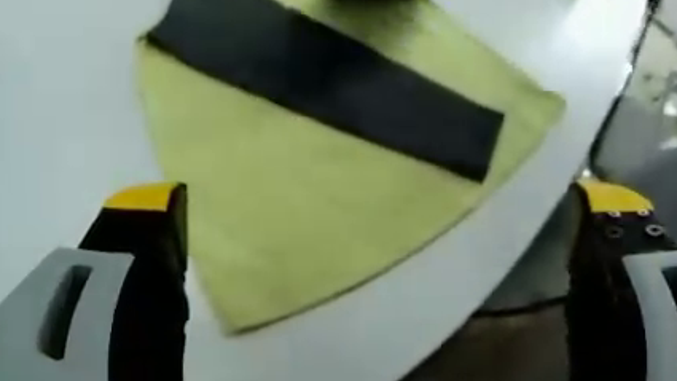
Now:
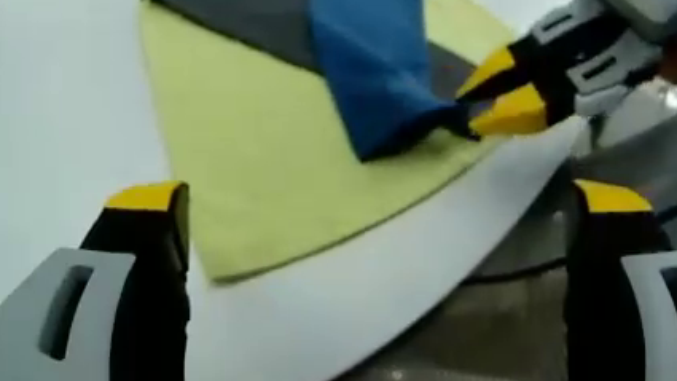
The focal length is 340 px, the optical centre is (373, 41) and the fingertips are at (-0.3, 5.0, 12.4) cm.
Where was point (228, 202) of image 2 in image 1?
[240, 252]
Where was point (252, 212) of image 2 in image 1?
[264, 261]
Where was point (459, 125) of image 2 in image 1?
[461, 165]
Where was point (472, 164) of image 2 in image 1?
[475, 206]
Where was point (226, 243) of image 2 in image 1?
[239, 292]
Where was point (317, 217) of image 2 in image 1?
[327, 263]
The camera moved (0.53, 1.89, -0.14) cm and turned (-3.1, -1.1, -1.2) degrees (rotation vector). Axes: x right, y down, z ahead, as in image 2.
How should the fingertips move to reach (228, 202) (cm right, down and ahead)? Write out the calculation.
In image 1: (240, 252)
Lens distortion: too large to triangulate
Depth ≈ 16.0 cm
Right of the camera ≈ -7.9 cm
Down from the camera ≈ 8.9 cm
Offset = (right, down, depth) - fingertips = (-7.9, 8.9, 16.0) - (-0.3, 5.0, 12.4) = (-7.6, 3.9, 3.6) cm
If I closed now, would that point be between the fingertips? no
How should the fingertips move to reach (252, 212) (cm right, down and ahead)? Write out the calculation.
In image 1: (264, 261)
Lens distortion: too large to triangulate
Depth ≈ 16.0 cm
Right of the camera ≈ -6.6 cm
Down from the camera ≈ 9.4 cm
Offset = (right, down, depth) - fingertips = (-6.6, 9.4, 16.0) - (-0.3, 5.0, 12.4) = (-6.3, 4.4, 3.6) cm
If I closed now, would that point be between the fingertips? no
